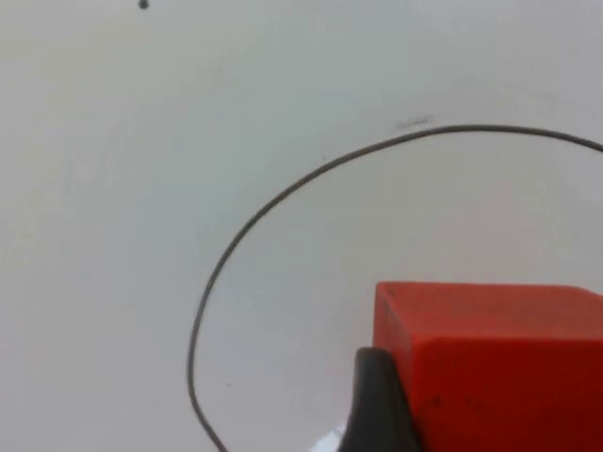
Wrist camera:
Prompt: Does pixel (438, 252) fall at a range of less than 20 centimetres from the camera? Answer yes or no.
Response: yes

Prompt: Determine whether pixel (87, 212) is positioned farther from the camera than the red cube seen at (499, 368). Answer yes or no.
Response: yes

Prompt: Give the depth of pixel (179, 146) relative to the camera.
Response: Looks like 17.6 centimetres.

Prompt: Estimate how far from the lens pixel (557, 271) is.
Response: That's 16.6 centimetres.

